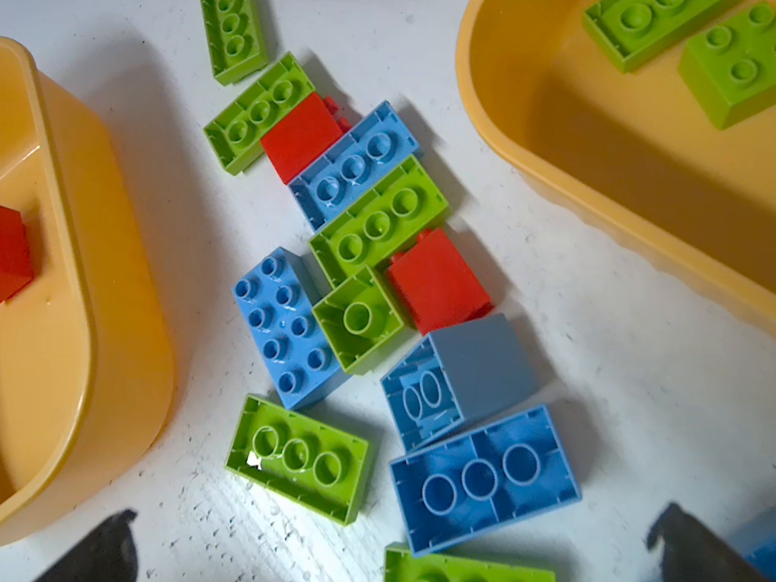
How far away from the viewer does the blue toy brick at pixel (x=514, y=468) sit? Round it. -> 19 centimeters.
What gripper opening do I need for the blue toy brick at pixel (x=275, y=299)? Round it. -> 3 centimeters.
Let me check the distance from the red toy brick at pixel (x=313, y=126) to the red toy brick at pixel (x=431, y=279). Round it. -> 10 centimeters.
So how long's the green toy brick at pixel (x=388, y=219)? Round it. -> 6 centimeters.
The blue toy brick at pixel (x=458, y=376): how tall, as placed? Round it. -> 4 centimeters.
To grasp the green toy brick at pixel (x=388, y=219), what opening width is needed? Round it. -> 3 centimeters.
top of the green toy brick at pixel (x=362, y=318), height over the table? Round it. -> 2 centimeters.
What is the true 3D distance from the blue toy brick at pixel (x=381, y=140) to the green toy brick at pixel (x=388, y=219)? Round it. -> 4 centimeters.
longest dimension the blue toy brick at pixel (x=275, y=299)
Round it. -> 6 centimeters.
